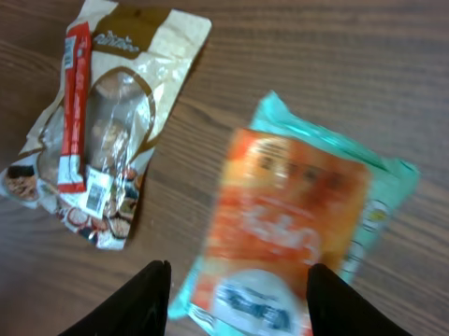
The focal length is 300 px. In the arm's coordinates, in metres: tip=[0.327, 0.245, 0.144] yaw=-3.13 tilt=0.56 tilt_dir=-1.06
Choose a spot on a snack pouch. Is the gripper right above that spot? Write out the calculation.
Snack pouch: at (241, 294)
Going straight down, the gripper lands at: (256, 262)
Error right in the image ≈ -0.006 m
Error up in the image ≈ -0.013 m
Image right, in the arm's axes = (cos(yaw), sin(yaw)) = (cos(-3.13), sin(-3.13)) = (-1.000, -0.012)
Image up, in the arm's axes = (-sin(yaw), cos(yaw)) = (0.012, -1.000)
Move = error right × image right + error up × image up = -0.006 × (-1.000, -0.012) + (-0.013) × (0.012, -1.000) = (0.006, 0.013) m
Goal = tip + move = (0.327, 0.245) + (0.006, 0.013) = (0.333, 0.258) m
Distance to move = √(0.006² + 0.013²) = 0.014 m
Lined up (within 0.02 m)? 0.014 < 0.02, so yes
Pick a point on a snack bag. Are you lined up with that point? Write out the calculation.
Snack bag: at (146, 40)
Going straight down, the gripper lands at: (256, 262)
Error right in the image ≈ -0.133 m
Error up in the image ≈ 0.160 m
Image right, in the arm's axes = (cos(yaw), sin(yaw)) = (cos(-3.13), sin(-3.13)) = (-1.000, -0.012)
Image up, in the arm's axes = (-sin(yaw), cos(yaw)) = (0.012, -1.000)
Move = error right × image right + error up × image up = -0.133 × (-1.000, -0.012) + 0.160 × (0.012, -1.000) = (0.135, -0.158) m
Goal = tip + move = (0.327, 0.245) + (0.135, -0.158) = (0.462, 0.087) m
Distance to move = √(0.135² + (-0.158)²) = 0.208 m
Lined up (within 0.02 m)? 0.208 ≥ 0.02, so no
